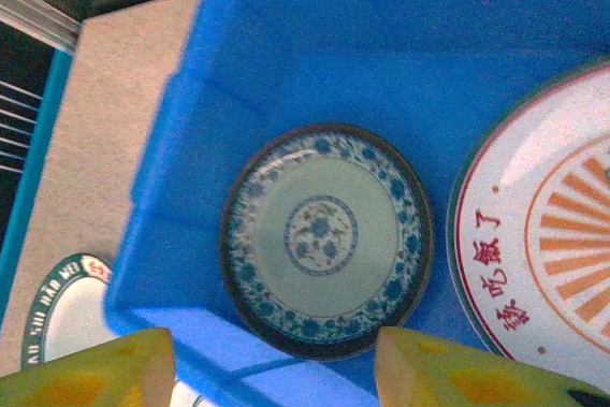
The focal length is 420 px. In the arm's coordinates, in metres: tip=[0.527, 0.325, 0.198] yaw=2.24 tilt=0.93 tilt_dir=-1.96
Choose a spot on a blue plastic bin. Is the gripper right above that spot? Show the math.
Blue plastic bin: pixel (191, 200)
Where the gripper would land: (444, 336)
Gap right in the image ≈ -0.141 m
Gap up in the image ≈ 0.090 m
Image right, in the arm's axes = (cos(yaw), sin(yaw)) = (cos(2.24), sin(2.24)) = (-0.620, 0.784)
Image up, in the arm's axes = (-sin(yaw), cos(yaw)) = (-0.784, -0.620)
Move = gap right × image right + gap up × image up = -0.141 × (-0.620, 0.784) + 0.090 × (-0.784, -0.620) = (0.017, -0.166) m
Target = tip + move = (0.527, 0.325) + (0.017, -0.166) = (0.544, 0.159) m
Length of the move = √(0.017² + (-0.166)²) = 0.167 m
Lined up (within 0.02 m)? 0.167 ≥ 0.02, so no
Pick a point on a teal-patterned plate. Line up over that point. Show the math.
Teal-patterned plate: pixel (325, 237)
Where the gripper would land: (444, 336)
Gap right in the image ≈ -0.067 m
Gap up in the image ≈ 0.063 m
Image right, in the arm's axes = (cos(yaw), sin(yaw)) = (cos(2.24), sin(2.24)) = (-0.620, 0.784)
Image up, in the arm's axes = (-sin(yaw), cos(yaw)) = (-0.784, -0.620)
Move = gap right × image right + gap up × image up = -0.067 × (-0.620, 0.784) + 0.063 × (-0.784, -0.620) = (-0.008, -0.092) m
Target = tip + move = (0.527, 0.325) + (-0.008, -0.092) = (0.519, 0.233) m
Length of the move = √((-0.008)² + (-0.092)²) = 0.092 m
Lined up to begin with (within 0.02 m)? 0.092 ≥ 0.02, so no
